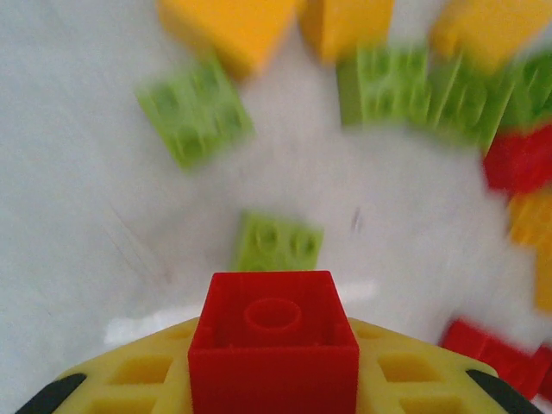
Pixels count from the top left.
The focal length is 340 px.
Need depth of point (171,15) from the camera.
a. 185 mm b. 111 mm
b
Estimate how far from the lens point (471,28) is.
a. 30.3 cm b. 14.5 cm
b
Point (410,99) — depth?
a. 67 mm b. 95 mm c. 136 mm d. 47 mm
c
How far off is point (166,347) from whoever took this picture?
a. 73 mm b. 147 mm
a
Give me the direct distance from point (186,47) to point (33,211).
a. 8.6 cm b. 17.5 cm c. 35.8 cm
a
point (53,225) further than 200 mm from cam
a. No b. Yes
a
